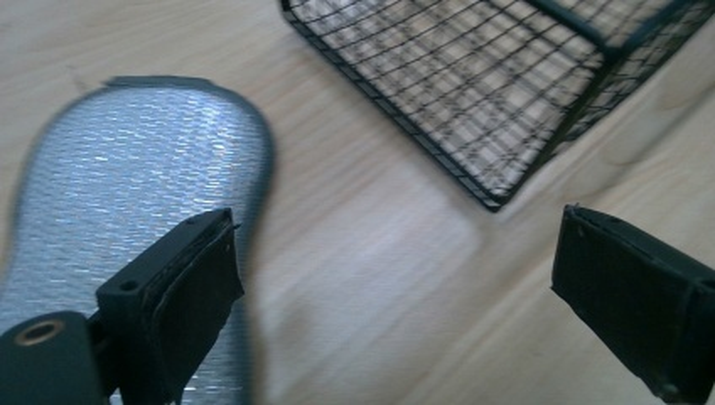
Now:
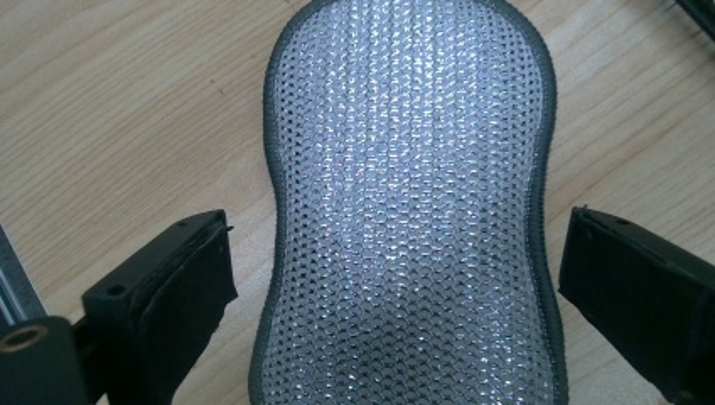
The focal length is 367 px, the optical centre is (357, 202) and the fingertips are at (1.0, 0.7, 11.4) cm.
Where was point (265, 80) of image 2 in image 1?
[28, 149]
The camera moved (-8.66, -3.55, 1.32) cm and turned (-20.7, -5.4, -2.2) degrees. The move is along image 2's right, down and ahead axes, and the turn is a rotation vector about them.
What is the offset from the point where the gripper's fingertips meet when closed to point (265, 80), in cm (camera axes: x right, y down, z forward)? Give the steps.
In image 1: (28, 149)
Lens distortion: small
Corrected for the turn = (28, 149) rotated by (20.7, 5.4, 2.2) degrees = (54, -3)
Disparity in x = 54 − 265 = -211 px
Pixels from centre = 54 − 357 = -303 px
Depth = (focal length × move right − pixels from centre × move ahead) / disparity = (367 × (-8.66) − (-303) × 1.32) / (-211) = (-3178.22 − (-399.96)) / (-211) = -2778.26 / (-211) = 13.2 cm
Right of the camera = (x − centre x) × depth / focal length = (265 − 357) × 13.2 / 367 = -3.3 cm
Down from the camera = (y − centre y) × depth / focal length = (80 − 202) × 13.2 / 367 = -4.4 cm
From the fingertips = (right, down, depth) − fingertips = (-3.3, -4.4, 13.2) − (1.0, 0.7, 11.4) = (-4.3, -5.1, 1.8) cm
Would closing now pinch that exact spot? no
